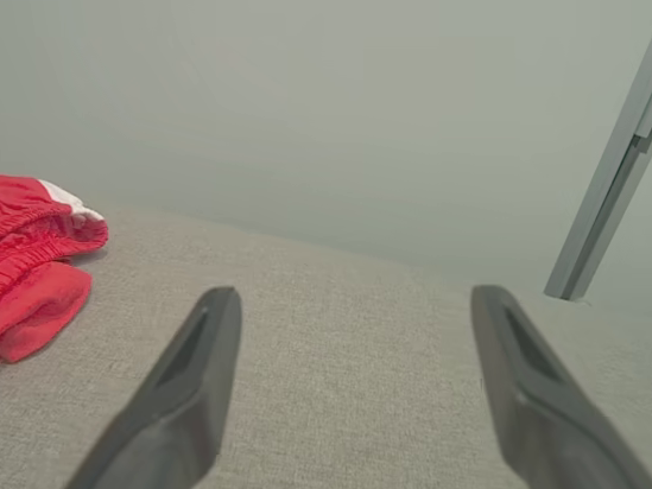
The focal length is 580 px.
Distance of the spot at pixel x=111, y=289 from camera < 19 centimetres? Reply YES or NO. Answer: NO
Distance of the spot at pixel x=203, y=91 from camera < 97 centimetres? Reply YES or NO. Answer: YES
Distance of the spot at pixel x=453, y=133 from camera < 40 centimetres? Reply YES or NO. Answer: NO
